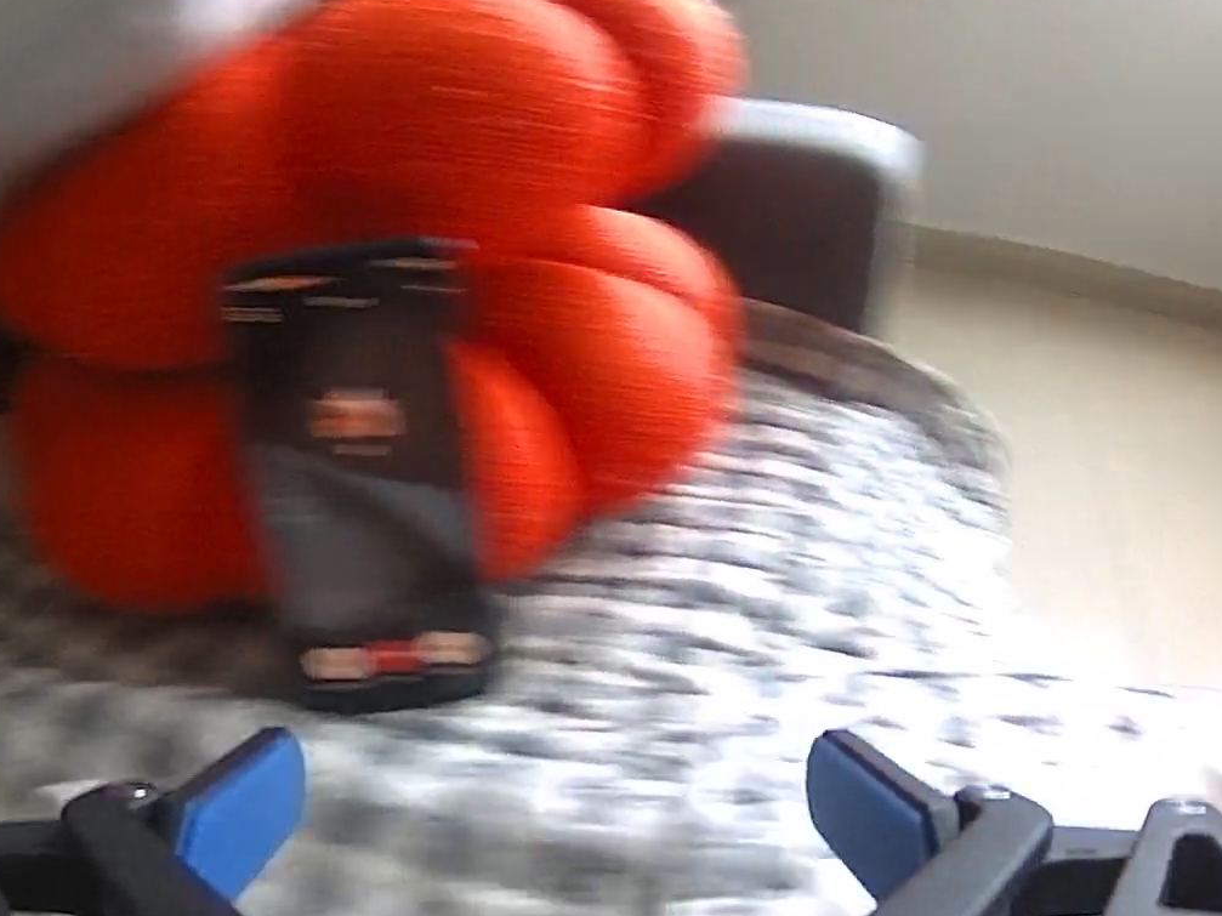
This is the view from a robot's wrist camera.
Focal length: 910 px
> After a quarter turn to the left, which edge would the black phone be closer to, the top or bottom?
bottom
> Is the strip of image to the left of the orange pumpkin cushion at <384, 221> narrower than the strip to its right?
yes
